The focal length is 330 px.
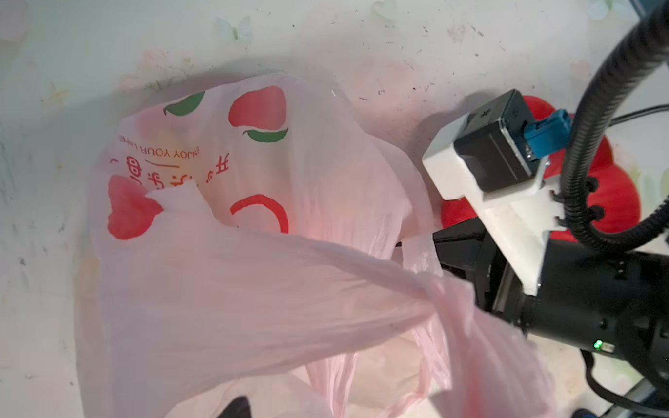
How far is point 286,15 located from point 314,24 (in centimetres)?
3.6

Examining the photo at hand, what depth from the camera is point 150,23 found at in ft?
1.356

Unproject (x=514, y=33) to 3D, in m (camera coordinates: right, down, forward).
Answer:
(0.262, -0.237, 0.451)

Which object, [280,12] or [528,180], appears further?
[280,12]

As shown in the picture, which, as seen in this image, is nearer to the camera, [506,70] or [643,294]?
[643,294]

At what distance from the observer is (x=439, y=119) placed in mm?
415

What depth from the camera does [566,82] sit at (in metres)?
0.446

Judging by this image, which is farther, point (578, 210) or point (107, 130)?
point (107, 130)

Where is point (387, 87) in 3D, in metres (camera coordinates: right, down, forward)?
(0.069, -0.144, 0.416)

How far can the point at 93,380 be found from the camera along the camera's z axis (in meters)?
0.324

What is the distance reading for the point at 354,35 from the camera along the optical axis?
0.428 metres

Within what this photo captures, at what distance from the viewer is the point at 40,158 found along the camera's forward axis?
376 mm

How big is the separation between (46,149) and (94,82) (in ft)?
0.271

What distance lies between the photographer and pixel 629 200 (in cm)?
36.3

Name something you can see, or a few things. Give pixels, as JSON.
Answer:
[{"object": "plastic bag", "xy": [226, 296]}]

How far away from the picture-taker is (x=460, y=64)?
432mm

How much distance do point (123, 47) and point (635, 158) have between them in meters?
0.690

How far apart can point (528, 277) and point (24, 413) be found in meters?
0.443
